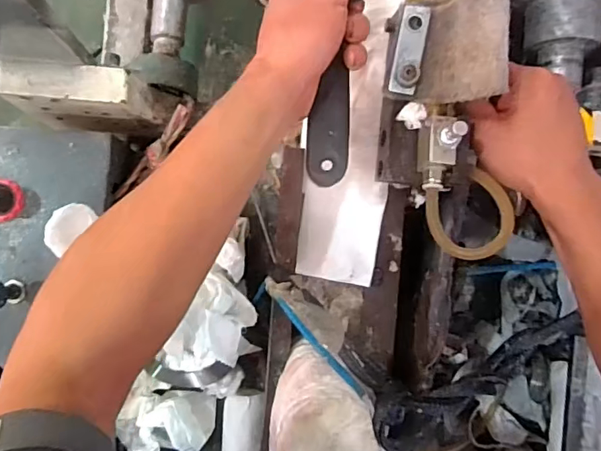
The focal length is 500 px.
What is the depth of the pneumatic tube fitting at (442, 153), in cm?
35.7
